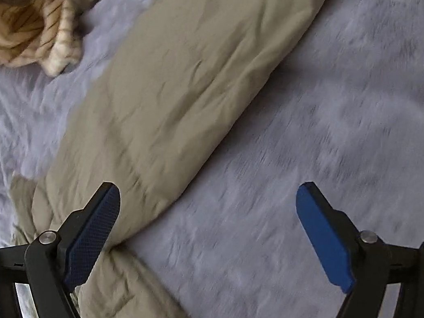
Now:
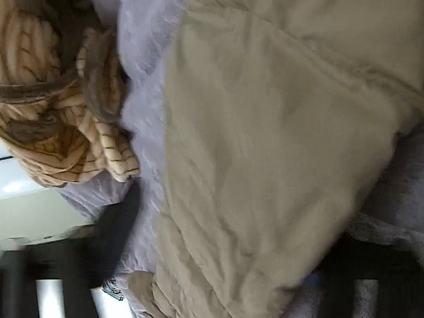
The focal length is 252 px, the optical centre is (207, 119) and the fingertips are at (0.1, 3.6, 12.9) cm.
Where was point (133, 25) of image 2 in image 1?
out of view
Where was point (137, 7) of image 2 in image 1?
out of view
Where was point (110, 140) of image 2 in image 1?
[70, 24]
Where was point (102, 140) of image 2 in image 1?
[61, 23]
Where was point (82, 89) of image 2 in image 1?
out of view
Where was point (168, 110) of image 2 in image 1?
out of view
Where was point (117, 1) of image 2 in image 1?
out of view
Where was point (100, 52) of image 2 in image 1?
out of view
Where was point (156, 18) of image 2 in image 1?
out of view
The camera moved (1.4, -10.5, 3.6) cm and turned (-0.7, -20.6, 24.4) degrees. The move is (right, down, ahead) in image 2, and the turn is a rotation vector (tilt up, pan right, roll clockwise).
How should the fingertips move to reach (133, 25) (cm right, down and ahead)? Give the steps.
In image 1: out of view, so can't triangulate
Estimated depth ~ 24.1 cm
Right of the camera ~ -7.6 cm
Down from the camera ~ -9.8 cm
Offset = (right, down, depth) - fingertips = (-7.6, -9.8, 24.1) - (0.1, 3.6, 12.9) = (-7.7, -13.4, 11.2) cm
Would the fingertips close on that exact spot? no
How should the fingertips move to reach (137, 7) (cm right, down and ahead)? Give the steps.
In image 1: out of view, so can't triangulate
Estimated depth ~ 22.5 cm
Right of the camera ~ -6.9 cm
Down from the camera ~ -11.1 cm
Offset = (right, down, depth) - fingertips = (-6.9, -11.1, 22.5) - (0.1, 3.6, 12.9) = (-7.0, -14.7, 9.6) cm
Would the fingertips close on that exact spot? no
